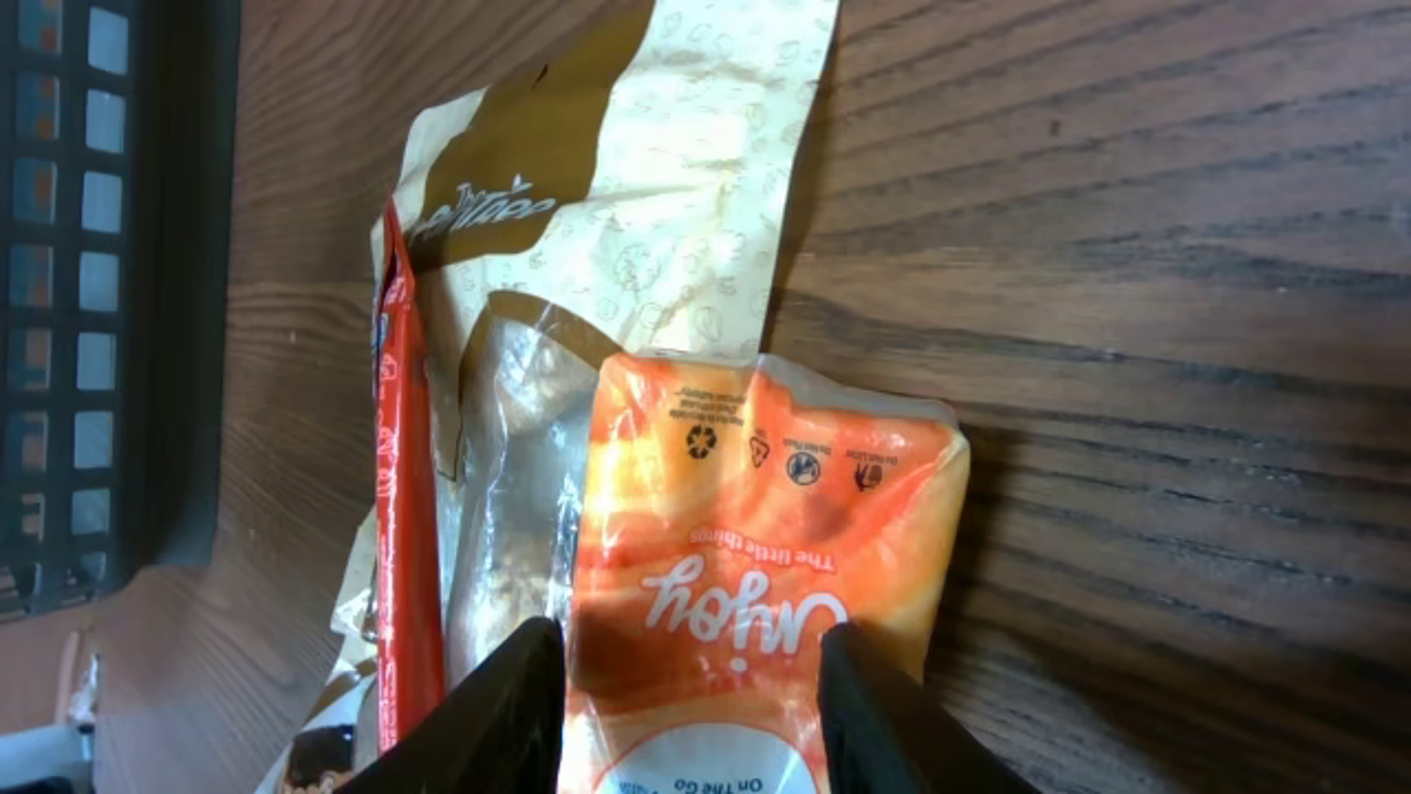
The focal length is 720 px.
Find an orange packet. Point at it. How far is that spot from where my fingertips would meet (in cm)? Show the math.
Where the fingertips would meet: at (697, 656), depth ≈ 9.5 cm
Orange packet: at (777, 484), depth ≈ 9.3 cm
Ahead = object depth − fingertip depth = 9.3 − 9.5 = -0.2 cm
Right of the fingertips ≈ 1.0 cm
Down from the fingertips ≈ -2.3 cm
Total distance = √(ahead² + right² + down²) = √((-0.2)² + 1.0² + (-2.3)²) = 2.5 cm
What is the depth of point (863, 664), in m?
0.08
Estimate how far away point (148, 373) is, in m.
0.34
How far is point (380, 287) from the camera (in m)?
0.16
